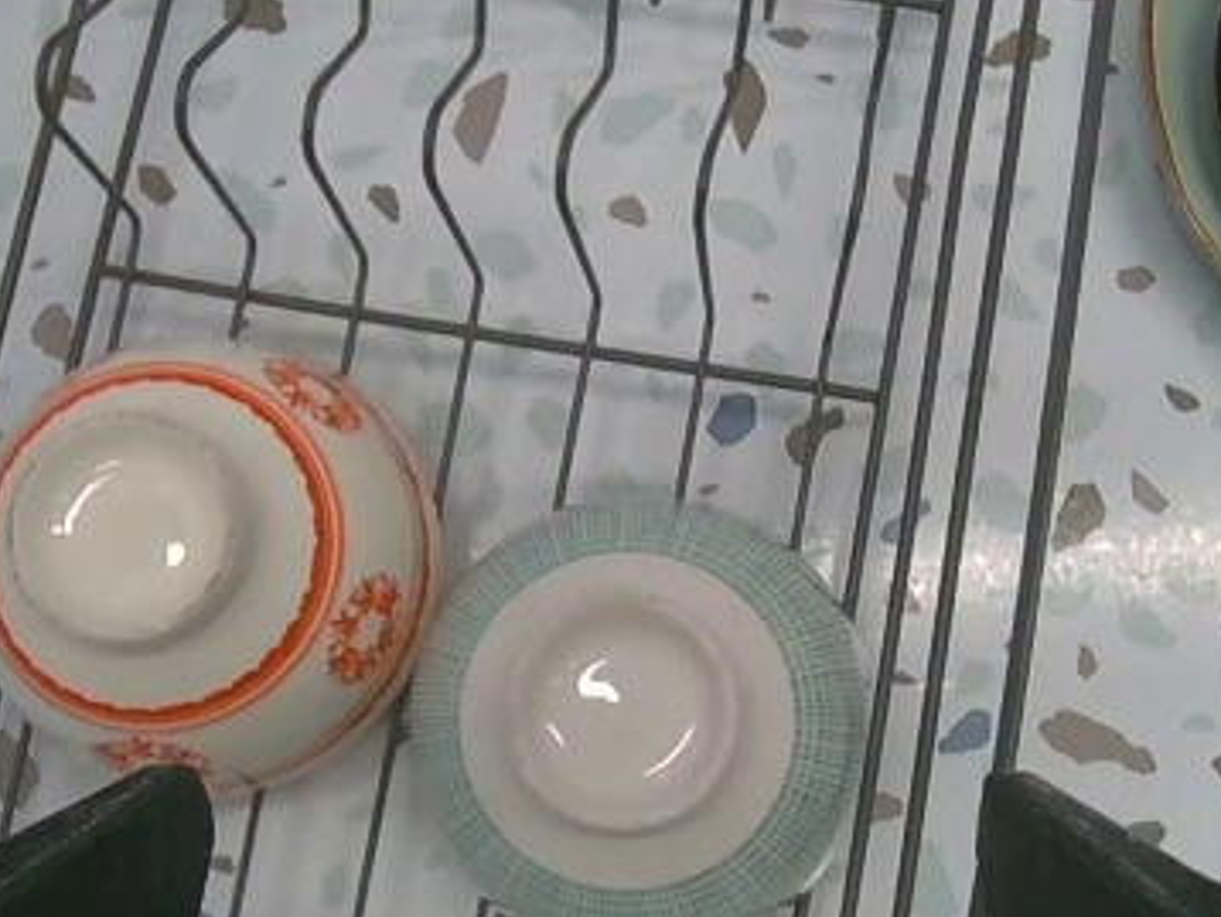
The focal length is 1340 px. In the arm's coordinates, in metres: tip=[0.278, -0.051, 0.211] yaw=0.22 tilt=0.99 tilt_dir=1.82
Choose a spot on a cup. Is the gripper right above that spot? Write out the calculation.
Cup: at (636, 720)
Going straight down, the gripper lands at: (637, 786)
Offset right in the picture ≈ 0.000 m
Offset up in the picture ≈ 0.013 m
Picture right, in the arm's axes = (cos(yaw), sin(yaw)) = (cos(0.22), sin(0.22)) = (0.976, 0.218)
Picture up, in the arm's axes = (-sin(yaw), cos(yaw)) = (-0.218, 0.976)
Move = offset right × picture right + offset up × picture up = 0.000 × (0.976, 0.218) + 0.013 × (-0.218, 0.976) = (-0.003, 0.013) m
Goal = tip + move = (0.278, -0.051) + (-0.003, 0.013) = (0.275, -0.038) m
Length of the move = √((-0.003)² + 0.013²) = 0.013 m
Lined up (within 0.02 m)? 0.013 < 0.02, so yes
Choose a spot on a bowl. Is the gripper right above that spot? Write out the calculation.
Bowl: at (199, 564)
Going straight down, the gripper lands at: (637, 786)
Offset right in the picture ≈ -0.089 m
Offset up in the picture ≈ 0.045 m
Picture right, in the arm's axes = (cos(yaw), sin(yaw)) = (cos(0.22), sin(0.22)) = (0.976, 0.218)
Picture up, in the arm's axes = (-sin(yaw), cos(yaw)) = (-0.218, 0.976)
Move = offset right × picture right + offset up × picture up = -0.089 × (0.976, 0.218) + 0.045 × (-0.218, 0.976) = (-0.097, 0.025) m
Goal = tip + move = (0.278, -0.051) + (-0.097, 0.025) = (0.181, -0.026) m
Length of the move = √((-0.097)² + 0.025²) = 0.100 m
Lined up (within 0.02 m)? 0.100 ≥ 0.02, so no
